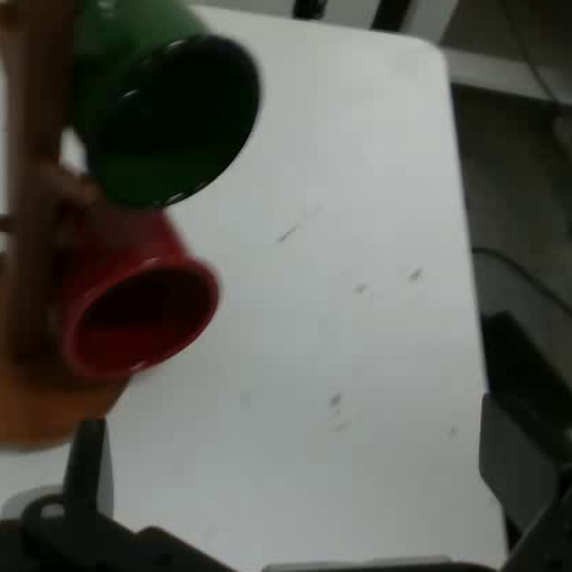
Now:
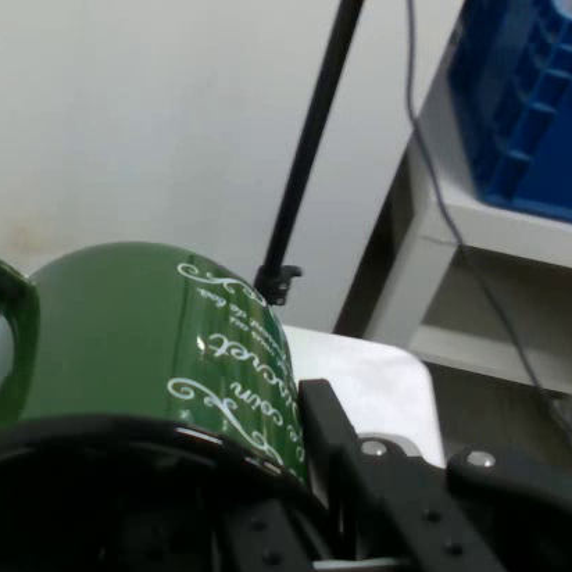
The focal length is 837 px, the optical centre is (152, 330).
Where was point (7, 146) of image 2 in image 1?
out of view
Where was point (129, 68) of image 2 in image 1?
out of view
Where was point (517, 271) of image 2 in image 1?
out of view
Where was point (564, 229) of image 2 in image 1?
out of view
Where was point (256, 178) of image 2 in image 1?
out of view
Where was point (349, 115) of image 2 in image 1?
out of view
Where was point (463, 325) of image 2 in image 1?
[478, 46]
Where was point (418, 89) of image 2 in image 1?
out of view
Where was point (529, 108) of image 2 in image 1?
out of view
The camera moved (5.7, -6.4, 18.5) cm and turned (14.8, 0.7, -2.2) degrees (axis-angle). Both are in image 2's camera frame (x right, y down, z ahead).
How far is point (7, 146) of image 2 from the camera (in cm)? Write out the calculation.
In image 1: out of view, so can't triangulate
Estimated depth ≈ 101.3 cm
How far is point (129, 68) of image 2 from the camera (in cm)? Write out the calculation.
In image 1: out of view, so can't triangulate
Estimated depth ≈ 93.8 cm
